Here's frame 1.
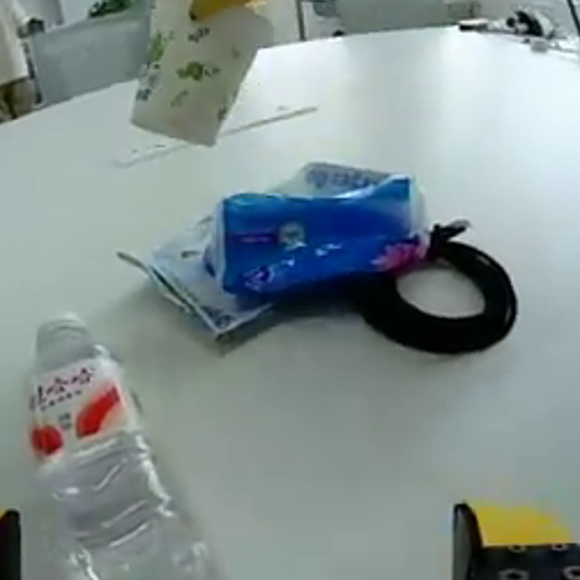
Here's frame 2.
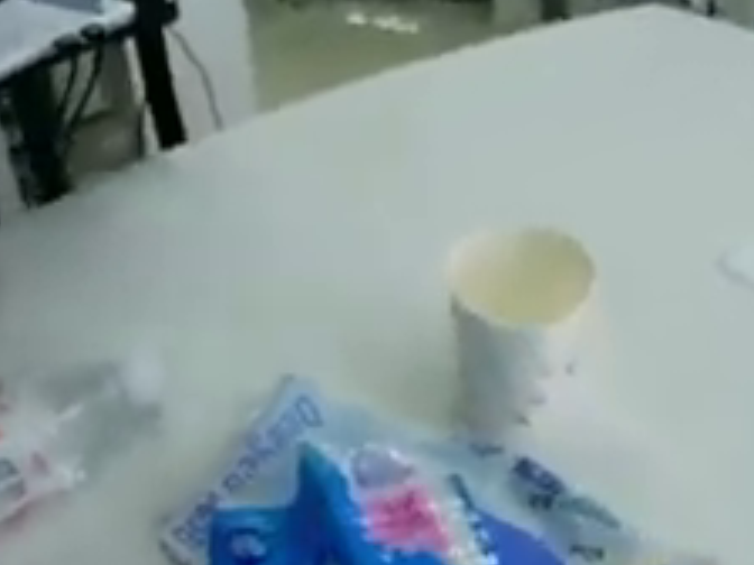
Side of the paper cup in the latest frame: right.
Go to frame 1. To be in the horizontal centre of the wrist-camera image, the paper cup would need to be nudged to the right.
